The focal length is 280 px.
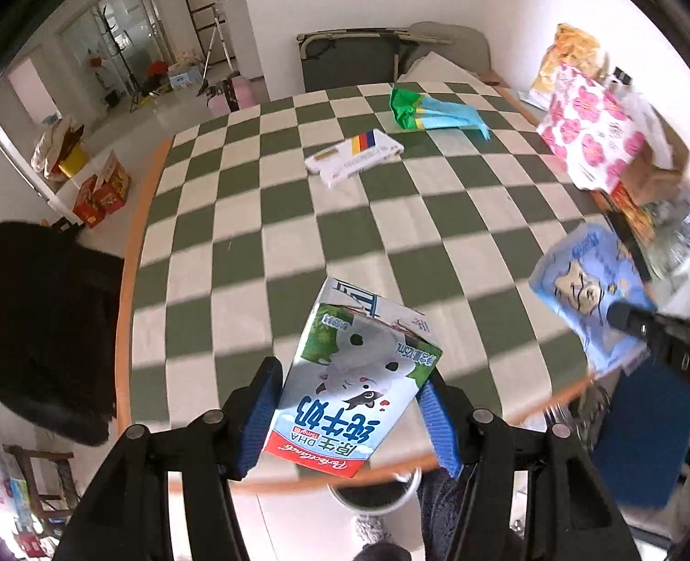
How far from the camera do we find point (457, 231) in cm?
32.9

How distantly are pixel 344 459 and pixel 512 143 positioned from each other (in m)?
0.548

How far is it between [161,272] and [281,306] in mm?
202

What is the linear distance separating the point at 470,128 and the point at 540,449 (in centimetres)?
52.3

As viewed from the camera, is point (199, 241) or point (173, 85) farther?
point (173, 85)

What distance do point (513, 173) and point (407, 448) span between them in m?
0.425

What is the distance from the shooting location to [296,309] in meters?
0.300

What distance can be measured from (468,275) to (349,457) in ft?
0.838

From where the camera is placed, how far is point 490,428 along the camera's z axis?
6.2cm

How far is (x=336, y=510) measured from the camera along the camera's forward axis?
0.726m

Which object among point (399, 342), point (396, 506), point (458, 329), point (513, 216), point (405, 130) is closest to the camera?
point (399, 342)

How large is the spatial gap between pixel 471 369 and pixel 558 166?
1.413 feet

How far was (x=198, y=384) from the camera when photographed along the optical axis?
0.269 metres

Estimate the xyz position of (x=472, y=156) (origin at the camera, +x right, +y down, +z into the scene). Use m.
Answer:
(0.208, -0.205, 0.390)

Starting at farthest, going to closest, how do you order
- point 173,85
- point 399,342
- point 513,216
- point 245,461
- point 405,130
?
point 173,85 → point 405,130 → point 513,216 → point 399,342 → point 245,461

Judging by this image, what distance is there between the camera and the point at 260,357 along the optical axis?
0.916ft

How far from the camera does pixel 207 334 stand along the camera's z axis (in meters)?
0.295

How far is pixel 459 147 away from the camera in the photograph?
400mm

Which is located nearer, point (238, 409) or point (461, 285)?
point (238, 409)

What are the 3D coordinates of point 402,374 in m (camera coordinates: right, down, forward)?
(0.020, 0.033, 0.091)

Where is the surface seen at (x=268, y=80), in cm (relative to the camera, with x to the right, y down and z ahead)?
(-36.8, -97.1, 105.2)

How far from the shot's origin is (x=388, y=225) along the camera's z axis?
13.36 inches

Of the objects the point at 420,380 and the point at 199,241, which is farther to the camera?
the point at 199,241
